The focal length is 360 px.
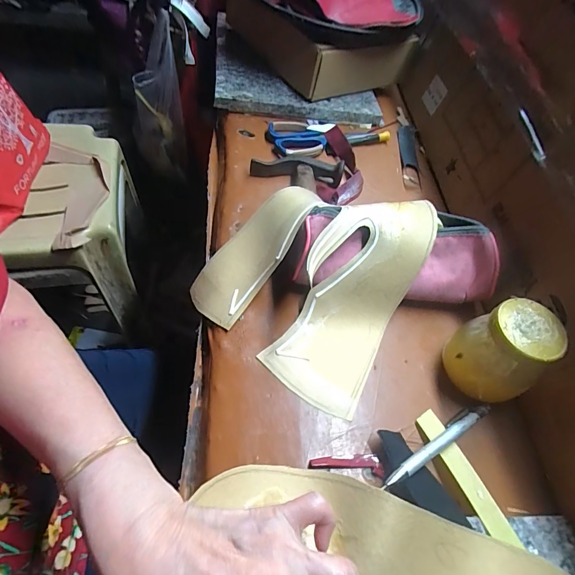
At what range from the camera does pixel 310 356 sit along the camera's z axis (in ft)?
1.122

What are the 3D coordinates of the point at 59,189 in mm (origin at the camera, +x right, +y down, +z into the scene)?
(-441, -190, 699)

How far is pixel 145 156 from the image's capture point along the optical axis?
3.429 ft

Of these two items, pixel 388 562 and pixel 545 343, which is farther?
pixel 545 343

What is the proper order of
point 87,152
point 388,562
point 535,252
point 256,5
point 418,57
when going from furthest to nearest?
point 87,152 → point 418,57 → point 256,5 → point 535,252 → point 388,562

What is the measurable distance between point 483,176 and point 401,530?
0.395 meters

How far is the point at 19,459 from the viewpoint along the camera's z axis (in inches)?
10.50

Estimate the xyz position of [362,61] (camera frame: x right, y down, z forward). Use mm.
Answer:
(112, -339, 542)

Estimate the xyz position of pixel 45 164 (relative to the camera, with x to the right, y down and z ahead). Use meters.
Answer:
(-0.486, -0.247, 0.728)

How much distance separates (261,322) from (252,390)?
0.068m

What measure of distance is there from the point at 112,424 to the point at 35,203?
2.043 feet

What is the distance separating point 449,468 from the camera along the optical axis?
28.8cm

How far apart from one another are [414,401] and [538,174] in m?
0.258

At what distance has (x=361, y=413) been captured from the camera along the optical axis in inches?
12.49

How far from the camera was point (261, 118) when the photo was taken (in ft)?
1.792

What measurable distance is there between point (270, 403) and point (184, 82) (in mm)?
799

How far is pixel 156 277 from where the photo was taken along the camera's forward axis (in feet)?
3.591

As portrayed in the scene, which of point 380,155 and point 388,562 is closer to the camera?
point 388,562

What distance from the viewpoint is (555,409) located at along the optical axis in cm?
29.2

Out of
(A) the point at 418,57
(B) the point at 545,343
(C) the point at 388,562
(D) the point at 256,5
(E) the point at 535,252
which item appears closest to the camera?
(C) the point at 388,562

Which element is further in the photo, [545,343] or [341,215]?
[341,215]

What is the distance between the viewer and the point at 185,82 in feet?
2.707

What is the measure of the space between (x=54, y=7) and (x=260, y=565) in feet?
5.202
